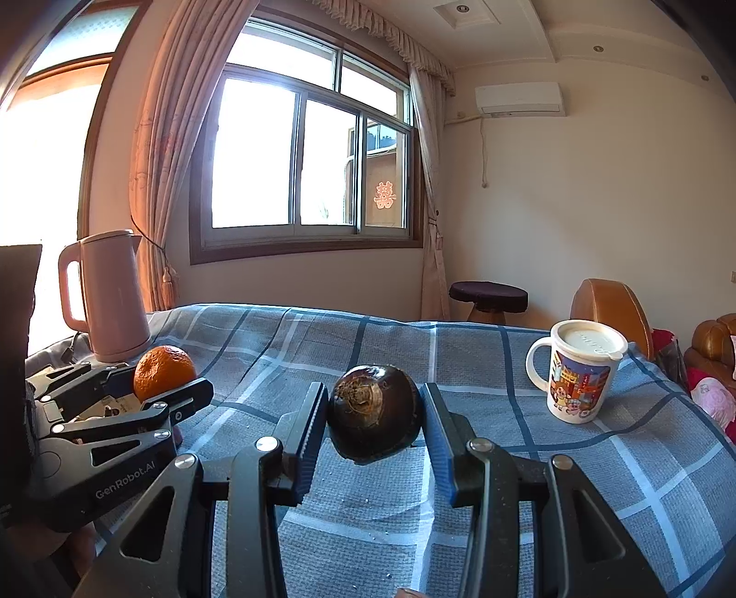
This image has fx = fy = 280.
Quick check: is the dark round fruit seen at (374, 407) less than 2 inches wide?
Yes
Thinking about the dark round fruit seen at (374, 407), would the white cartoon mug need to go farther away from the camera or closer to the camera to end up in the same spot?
Closer
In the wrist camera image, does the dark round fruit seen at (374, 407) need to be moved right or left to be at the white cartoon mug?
Right
